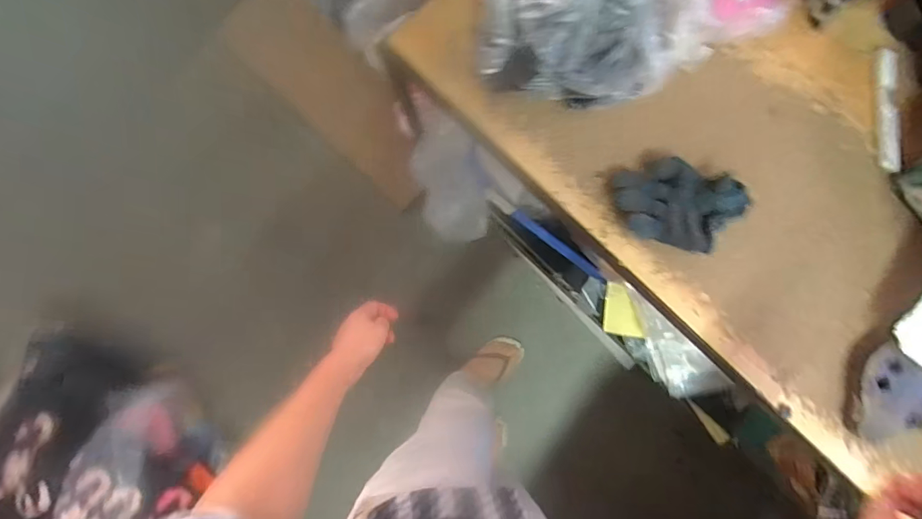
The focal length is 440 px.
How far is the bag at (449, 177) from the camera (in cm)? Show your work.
Edges: (437, 129), (465, 243)
True size ≈ 23.6 cm
Size in pixels = sqrt((465 - 437)^2 + (243 - 129)^2) = 117 px
Distance = focal length * true size / size in pixels = 440 * 23.6 / 117 = 88.8 cm
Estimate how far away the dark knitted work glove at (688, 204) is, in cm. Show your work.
Edges: (611, 173), (742, 216)
True size ≈ 16.1 cm
Size in pixels = sqrt((742 - 611)^2 + (216 - 173)^2) = 138 px
Distance = focal length * true size / size in pixels = 440 * 16.1 / 138 = 51.3 cm
